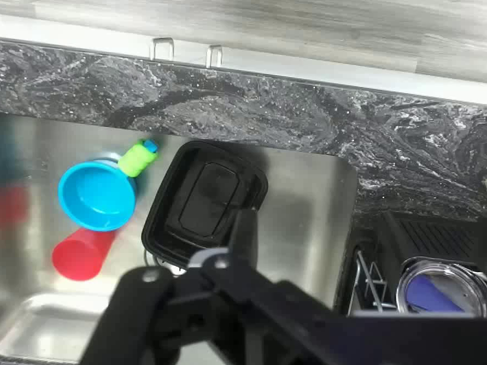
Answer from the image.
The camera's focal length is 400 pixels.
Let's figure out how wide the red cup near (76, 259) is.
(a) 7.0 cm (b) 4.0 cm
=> a
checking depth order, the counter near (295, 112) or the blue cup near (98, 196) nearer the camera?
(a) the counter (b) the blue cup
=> a
